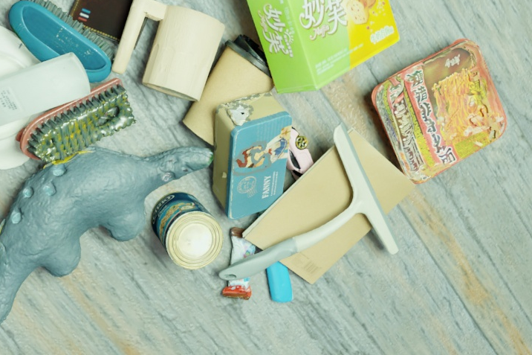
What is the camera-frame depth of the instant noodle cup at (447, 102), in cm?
100.0
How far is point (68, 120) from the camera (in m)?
0.82
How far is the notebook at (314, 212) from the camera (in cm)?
95.2
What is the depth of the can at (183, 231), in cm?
89.1
